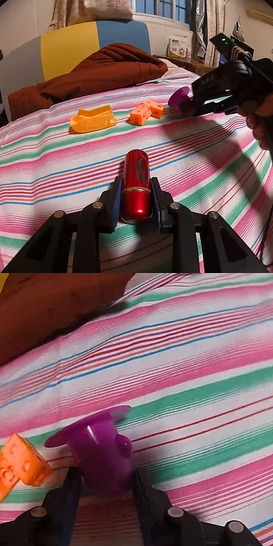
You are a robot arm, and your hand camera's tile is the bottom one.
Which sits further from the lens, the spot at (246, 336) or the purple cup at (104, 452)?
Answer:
The spot at (246, 336).
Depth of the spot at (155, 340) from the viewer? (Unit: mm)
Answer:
177 mm.
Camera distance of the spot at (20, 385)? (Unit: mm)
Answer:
193 mm.
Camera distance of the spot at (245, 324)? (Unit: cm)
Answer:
16.4 cm.
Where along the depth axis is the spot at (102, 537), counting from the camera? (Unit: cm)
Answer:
11.0 cm.
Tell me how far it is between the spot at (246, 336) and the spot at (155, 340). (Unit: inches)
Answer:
3.3 in.
